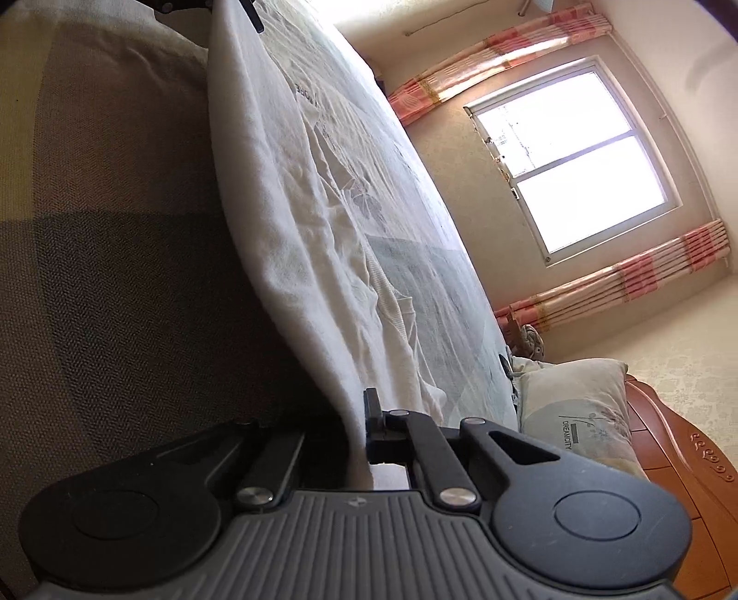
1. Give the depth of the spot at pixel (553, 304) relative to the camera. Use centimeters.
Maybe 212.7 centimeters.
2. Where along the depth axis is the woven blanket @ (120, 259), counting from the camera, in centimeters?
Roughly 11.5 centimeters from the viewpoint.
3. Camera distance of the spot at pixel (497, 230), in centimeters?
Maybe 235.2 centimeters.
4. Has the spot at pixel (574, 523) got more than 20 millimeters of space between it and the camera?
Yes
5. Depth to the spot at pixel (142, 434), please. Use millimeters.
The spot at pixel (142, 434) sits about 100 millimeters away.
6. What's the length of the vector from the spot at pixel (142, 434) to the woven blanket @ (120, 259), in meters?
Approximately 0.070 meters.
